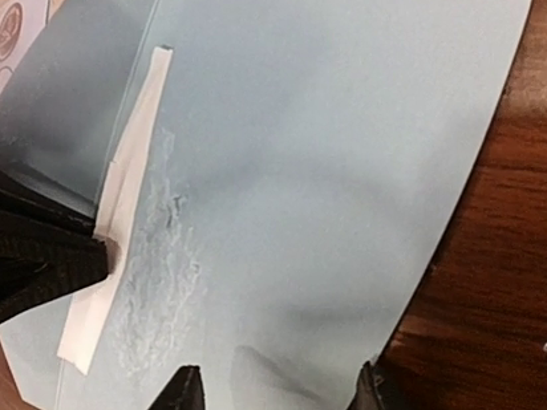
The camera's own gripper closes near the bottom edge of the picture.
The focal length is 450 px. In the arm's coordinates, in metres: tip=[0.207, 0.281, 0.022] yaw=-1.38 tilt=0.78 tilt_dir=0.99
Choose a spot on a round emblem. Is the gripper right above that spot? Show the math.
Round emblem: pixel (15, 33)
Where the gripper would land: (302, 376)
Offset right in the image ≈ -0.164 m
Offset up in the image ≈ 0.127 m
Image right, in the arm's axes = (cos(yaw), sin(yaw)) = (cos(-1.38), sin(-1.38)) = (0.190, -0.982)
Image up, in the arm's axes = (-sin(yaw), cos(yaw)) = (0.982, 0.190)
Move = offset right × image right + offset up × image up = -0.164 × (0.190, -0.982) + 0.127 × (0.982, 0.190) = (0.094, 0.185) m
Target = tip + move = (0.207, 0.281) + (0.094, 0.185) = (0.301, 0.466) m
Length of the move = √(0.094² + 0.185²) = 0.208 m
Lined up (within 0.02 m)? 0.208 ≥ 0.02, so no
